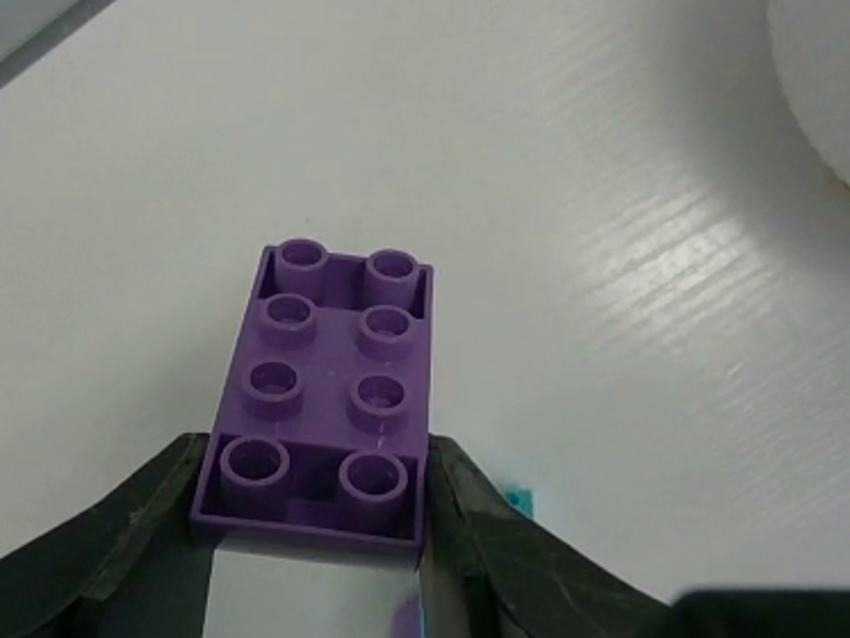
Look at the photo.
With the gripper opened to 17 mm, will the purple brick located at (320, 436) fit between the fingers? True or false?
false
